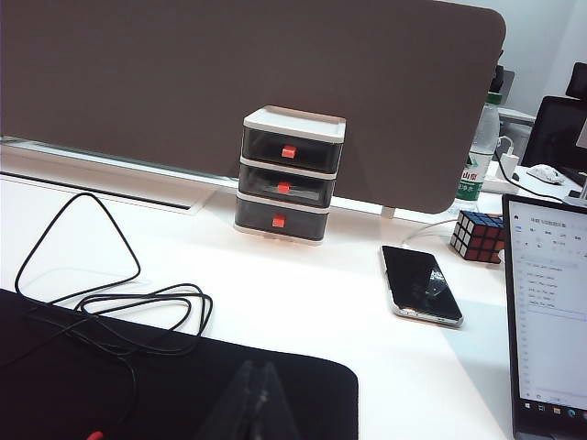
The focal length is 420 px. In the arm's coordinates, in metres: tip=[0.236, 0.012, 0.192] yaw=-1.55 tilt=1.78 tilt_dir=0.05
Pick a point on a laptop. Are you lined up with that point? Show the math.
Laptop: pixel (545, 231)
Spot straight below the gripper: below the image
Offset right in the image ≈ 0.236 m
Offset up in the image ≈ 0.279 m
Image right, in the arm's axes = (cos(yaw), sin(yaw)) = (cos(-1.55), sin(-1.55)) = (0.021, -1.000)
Image up, in the arm's axes = (-sin(yaw), cos(yaw)) = (1.000, 0.021)
Move = offset right × image right + offset up × image up = 0.236 × (0.021, -1.000) + 0.279 × (1.000, 0.021) = (0.284, -0.230) m
New position = tip + move = (0.236, 0.012) + (0.284, -0.230) = (0.520, -0.218) m
Distance to move = √(0.284² + (-0.230)²) = 0.365 m
Lined up (within 0.02 m)? 0.365 ≥ 0.02, so no
